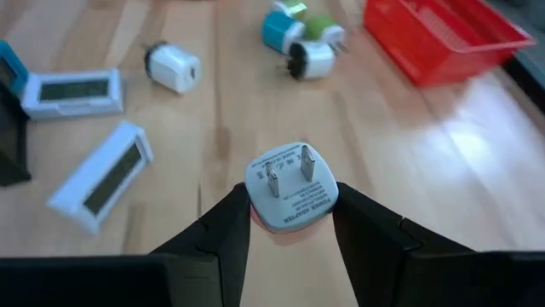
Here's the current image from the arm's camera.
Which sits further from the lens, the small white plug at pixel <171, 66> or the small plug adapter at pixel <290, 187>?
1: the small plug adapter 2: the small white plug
2
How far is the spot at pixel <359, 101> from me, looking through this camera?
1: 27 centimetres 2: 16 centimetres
1
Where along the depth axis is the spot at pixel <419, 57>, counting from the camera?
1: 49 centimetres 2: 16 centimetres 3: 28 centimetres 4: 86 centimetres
3
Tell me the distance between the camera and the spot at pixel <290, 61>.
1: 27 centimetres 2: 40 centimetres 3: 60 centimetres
1
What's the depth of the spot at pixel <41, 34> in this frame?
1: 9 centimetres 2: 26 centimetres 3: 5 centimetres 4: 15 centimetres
2
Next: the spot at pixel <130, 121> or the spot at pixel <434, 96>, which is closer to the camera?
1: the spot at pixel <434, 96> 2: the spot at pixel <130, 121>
2
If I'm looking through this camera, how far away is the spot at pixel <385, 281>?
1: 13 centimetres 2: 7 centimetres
2
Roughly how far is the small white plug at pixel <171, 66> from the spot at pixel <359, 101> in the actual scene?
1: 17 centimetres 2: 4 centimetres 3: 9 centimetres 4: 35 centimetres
1
